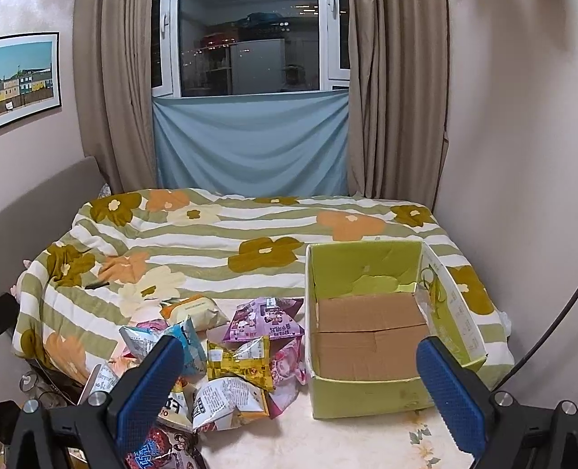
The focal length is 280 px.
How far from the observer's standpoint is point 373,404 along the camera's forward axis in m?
0.304

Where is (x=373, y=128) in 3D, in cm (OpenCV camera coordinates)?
(44.7, -58.2, 136.4)

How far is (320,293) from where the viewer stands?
563 mm

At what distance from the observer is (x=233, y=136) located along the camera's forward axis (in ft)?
5.306

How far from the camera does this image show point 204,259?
1.037 meters

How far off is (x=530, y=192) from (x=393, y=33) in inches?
41.07

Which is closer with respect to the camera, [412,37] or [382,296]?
[382,296]

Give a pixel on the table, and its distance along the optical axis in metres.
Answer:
(343,457), 0.283 metres

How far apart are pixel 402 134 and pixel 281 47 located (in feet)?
2.887

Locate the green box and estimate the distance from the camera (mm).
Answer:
[370, 397], 292 mm

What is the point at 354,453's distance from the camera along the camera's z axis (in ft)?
0.944

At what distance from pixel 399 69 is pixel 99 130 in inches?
70.29

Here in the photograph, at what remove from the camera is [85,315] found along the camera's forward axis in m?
0.756

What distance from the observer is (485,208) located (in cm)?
99.2

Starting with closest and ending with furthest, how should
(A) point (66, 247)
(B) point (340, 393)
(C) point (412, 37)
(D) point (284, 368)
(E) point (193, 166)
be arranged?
(B) point (340, 393), (D) point (284, 368), (A) point (66, 247), (C) point (412, 37), (E) point (193, 166)

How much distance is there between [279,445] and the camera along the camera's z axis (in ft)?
1.009

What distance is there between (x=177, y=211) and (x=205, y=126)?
61.8cm

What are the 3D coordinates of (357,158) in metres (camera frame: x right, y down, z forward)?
(0.374, -0.431, 1.470)

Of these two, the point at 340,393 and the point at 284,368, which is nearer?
the point at 340,393
